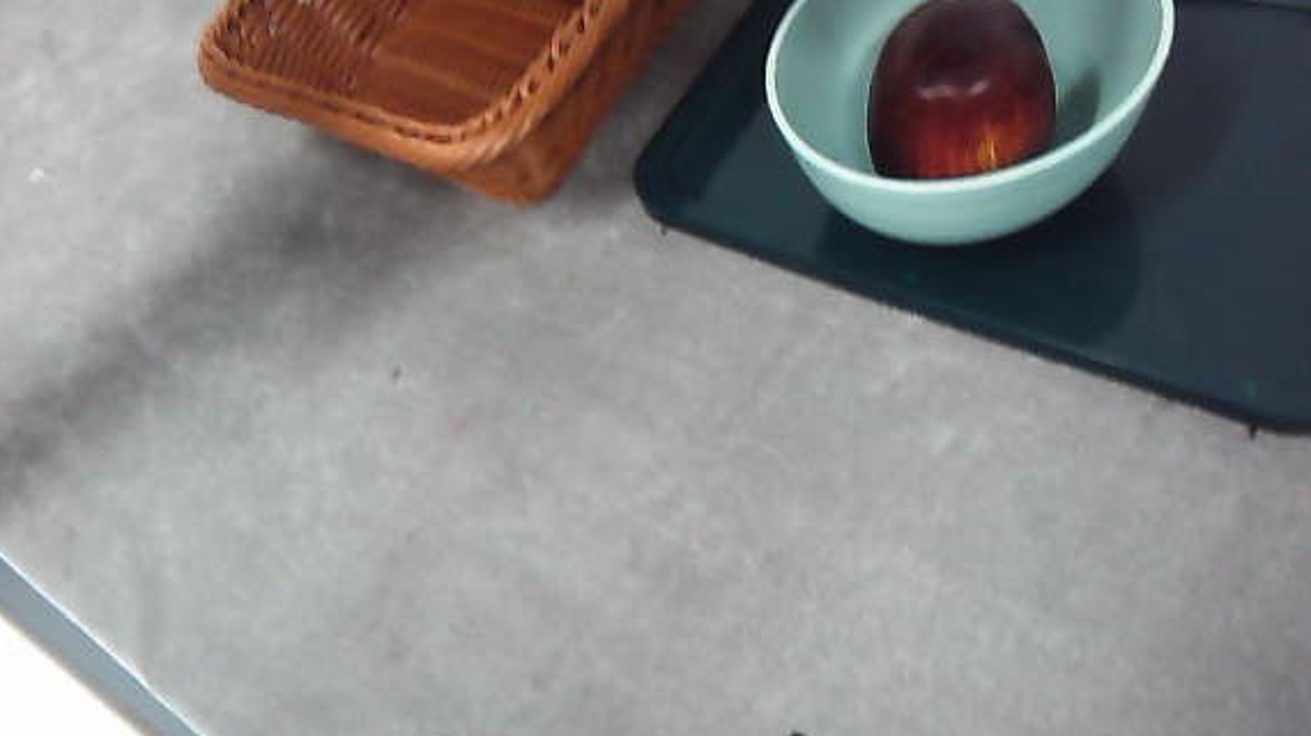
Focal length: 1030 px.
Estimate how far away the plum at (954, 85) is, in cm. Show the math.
True size ≈ 5.5 cm
Edges: (870, 85), (1052, 85)
Size in the image = 1052 - 870 = 182 px
Depth = focal length * true size / size in the image = 1030 * 5.5 / 182 = 31.1 cm
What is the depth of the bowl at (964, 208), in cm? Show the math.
True size ≈ 10.6 cm
Edges: (771, 109), (1141, 109)
Size in the image = 1141 - 771 = 370 px
Depth = focal length * true size / size in the image = 1030 * 10.6 / 370 = 29.5 cm
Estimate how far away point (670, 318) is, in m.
0.388
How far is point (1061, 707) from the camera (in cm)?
28.8
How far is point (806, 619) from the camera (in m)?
0.322
